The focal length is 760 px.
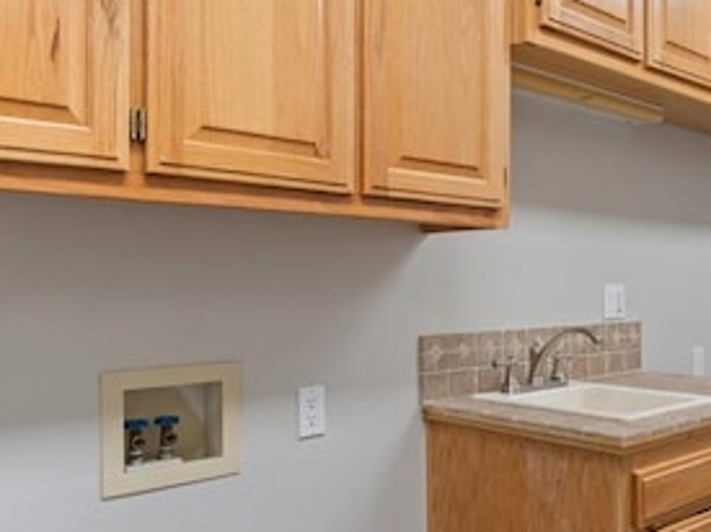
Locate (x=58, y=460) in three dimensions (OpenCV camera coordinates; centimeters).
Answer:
(-56, 38, 161)

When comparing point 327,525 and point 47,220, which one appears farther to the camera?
point 327,525

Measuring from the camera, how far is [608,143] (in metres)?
2.55

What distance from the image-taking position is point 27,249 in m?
1.58

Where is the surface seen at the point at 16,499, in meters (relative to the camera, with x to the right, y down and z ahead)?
(-0.61, 0.44, 1.56)

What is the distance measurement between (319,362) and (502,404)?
1.64 feet

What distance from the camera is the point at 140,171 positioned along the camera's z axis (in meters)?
1.37

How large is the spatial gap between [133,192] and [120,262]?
1.12ft

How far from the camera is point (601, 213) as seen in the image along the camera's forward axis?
253 cm

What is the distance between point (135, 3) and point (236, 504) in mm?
1068

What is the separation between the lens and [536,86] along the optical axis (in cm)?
217

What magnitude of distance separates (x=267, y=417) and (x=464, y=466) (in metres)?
0.53

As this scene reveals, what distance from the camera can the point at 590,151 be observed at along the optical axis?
250cm

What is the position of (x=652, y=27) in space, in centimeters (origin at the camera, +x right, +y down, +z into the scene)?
(85, -69, 208)

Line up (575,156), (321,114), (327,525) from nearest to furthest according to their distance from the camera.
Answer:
1. (321,114)
2. (327,525)
3. (575,156)

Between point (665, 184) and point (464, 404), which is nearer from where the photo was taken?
point (464, 404)

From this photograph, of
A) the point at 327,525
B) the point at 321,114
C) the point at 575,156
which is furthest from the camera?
the point at 575,156

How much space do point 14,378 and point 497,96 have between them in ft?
3.83

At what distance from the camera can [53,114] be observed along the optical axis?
1286mm

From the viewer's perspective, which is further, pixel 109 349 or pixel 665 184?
pixel 665 184

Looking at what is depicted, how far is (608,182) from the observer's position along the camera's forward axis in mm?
2555

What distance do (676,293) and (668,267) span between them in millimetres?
113

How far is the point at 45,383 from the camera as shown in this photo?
5.23 feet
